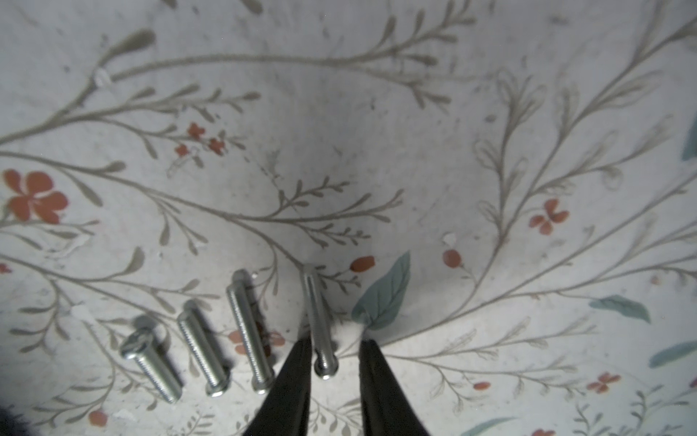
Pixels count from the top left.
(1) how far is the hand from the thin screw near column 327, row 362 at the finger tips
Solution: 5mm.
